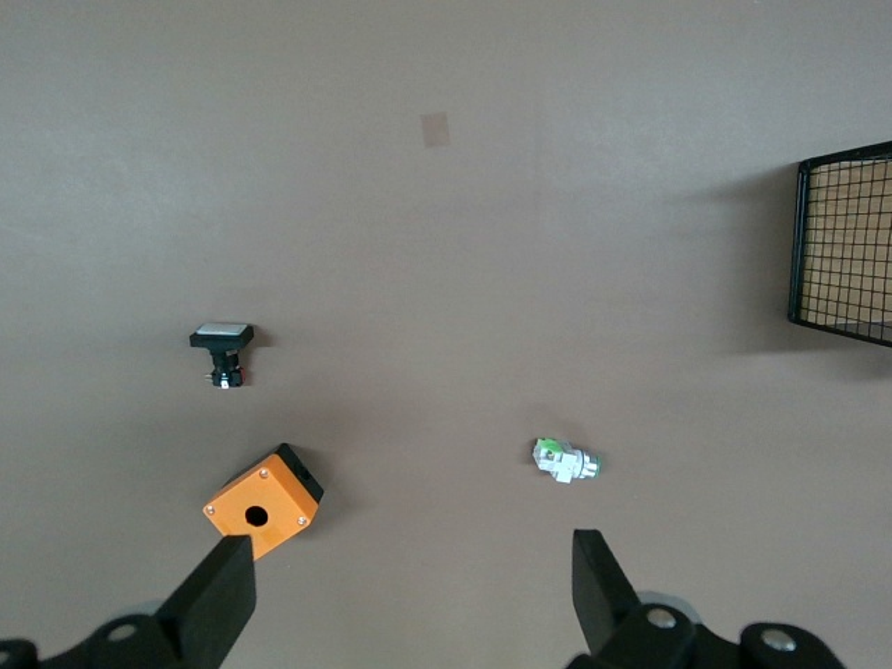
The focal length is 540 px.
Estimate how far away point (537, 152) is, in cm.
50.5
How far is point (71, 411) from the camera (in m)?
0.548
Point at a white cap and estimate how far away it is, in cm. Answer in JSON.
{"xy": [220, 350], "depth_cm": 50.6}
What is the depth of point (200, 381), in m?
0.544
